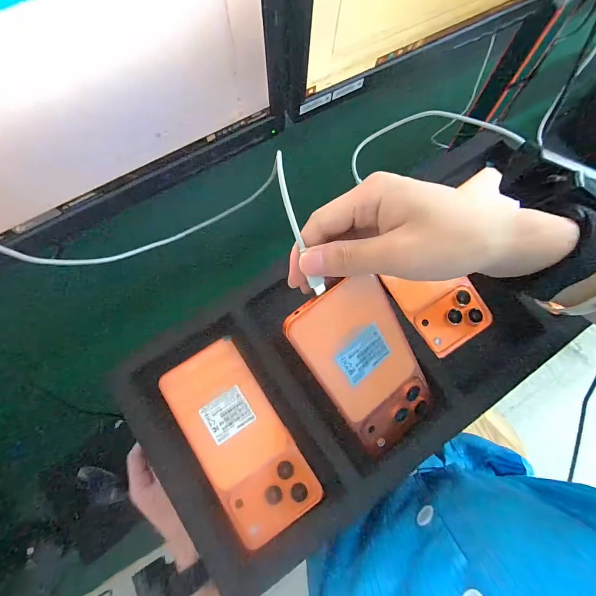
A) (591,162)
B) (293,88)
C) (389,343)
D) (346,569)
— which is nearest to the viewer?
(389,343)

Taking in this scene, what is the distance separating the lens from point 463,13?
1.201 feet

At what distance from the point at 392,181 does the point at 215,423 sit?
239mm

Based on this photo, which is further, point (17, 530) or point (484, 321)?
point (17, 530)

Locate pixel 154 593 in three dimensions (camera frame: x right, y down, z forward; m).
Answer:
(-0.156, 0.322, 0.350)

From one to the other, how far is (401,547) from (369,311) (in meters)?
0.215

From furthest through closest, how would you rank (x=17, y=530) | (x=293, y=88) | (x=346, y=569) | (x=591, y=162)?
(x=591, y=162) → (x=17, y=530) → (x=293, y=88) → (x=346, y=569)

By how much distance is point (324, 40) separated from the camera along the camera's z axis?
0.446 meters

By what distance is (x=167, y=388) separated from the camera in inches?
11.33

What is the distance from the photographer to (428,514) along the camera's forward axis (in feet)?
0.984

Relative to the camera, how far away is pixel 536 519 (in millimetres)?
264

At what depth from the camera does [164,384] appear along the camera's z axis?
0.950 feet

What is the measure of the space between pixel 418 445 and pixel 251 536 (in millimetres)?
157

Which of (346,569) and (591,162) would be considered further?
(591,162)

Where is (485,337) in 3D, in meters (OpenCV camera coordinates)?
(0.183, 0.039, 0.312)

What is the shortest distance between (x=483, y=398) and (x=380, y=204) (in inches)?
8.64

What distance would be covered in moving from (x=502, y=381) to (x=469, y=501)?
0.120 m

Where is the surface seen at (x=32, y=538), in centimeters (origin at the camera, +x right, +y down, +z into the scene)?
(-50.1, 45.2, 60.4)

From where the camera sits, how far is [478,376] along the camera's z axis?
0.987ft

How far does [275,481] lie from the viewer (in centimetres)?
27.2

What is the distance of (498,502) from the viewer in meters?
0.305

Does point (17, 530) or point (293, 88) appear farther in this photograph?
point (17, 530)

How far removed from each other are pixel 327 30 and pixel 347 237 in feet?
1.266
